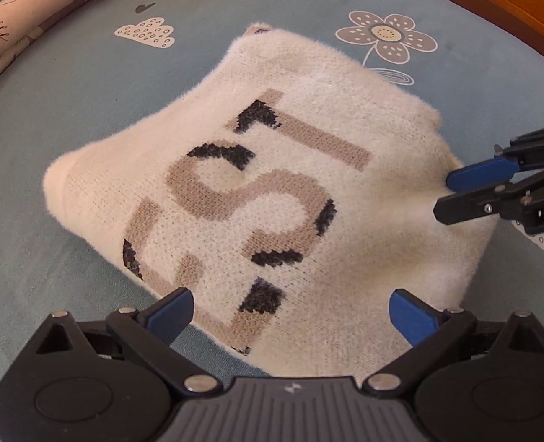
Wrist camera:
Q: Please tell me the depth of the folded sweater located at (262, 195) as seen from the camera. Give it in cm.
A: Roughly 19.6 centimetres
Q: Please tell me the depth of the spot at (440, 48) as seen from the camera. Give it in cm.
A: Roughly 39.0 centimetres
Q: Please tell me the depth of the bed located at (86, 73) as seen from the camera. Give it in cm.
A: Roughly 35.9 centimetres
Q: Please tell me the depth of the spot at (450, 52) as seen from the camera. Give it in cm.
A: Roughly 38.7 centimetres
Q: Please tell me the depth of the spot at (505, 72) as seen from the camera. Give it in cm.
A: Roughly 38.0 centimetres
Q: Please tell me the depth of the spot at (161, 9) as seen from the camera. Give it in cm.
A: Roughly 43.0 centimetres
